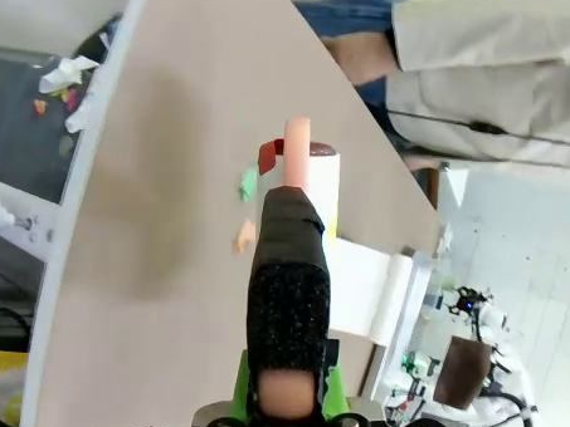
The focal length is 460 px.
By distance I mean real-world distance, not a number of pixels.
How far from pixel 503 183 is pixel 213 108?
4181 millimetres

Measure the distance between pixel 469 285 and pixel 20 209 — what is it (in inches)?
159.94

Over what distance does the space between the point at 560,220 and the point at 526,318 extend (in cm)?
92.1

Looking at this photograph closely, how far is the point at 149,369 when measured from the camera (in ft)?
0.956

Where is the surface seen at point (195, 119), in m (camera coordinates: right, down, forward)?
(-0.056, -0.060, 0.282)

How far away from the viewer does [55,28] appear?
101.4 centimetres

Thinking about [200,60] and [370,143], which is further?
[370,143]

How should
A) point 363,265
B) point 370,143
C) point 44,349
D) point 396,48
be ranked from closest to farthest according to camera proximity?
1. point 44,349
2. point 363,265
3. point 370,143
4. point 396,48

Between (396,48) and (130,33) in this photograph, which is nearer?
(130,33)

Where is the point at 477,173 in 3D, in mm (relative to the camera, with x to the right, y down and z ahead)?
(1819, -380, 4057)

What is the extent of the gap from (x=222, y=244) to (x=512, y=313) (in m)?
3.994

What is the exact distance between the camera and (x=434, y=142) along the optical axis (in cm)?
80.3

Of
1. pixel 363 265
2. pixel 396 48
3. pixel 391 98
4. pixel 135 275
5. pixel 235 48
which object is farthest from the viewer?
pixel 391 98

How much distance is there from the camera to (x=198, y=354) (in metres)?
0.341

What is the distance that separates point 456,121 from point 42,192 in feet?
2.333

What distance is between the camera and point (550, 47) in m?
0.534

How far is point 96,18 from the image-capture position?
3.671 ft

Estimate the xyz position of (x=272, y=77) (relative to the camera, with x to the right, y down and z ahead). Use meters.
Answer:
(-0.009, -0.108, 0.350)

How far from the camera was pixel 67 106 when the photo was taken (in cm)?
69.6

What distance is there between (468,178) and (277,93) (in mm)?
4119

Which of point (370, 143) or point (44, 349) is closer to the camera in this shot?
point (44, 349)

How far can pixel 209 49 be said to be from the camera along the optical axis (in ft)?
0.911

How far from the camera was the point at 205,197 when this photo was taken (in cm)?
30.9
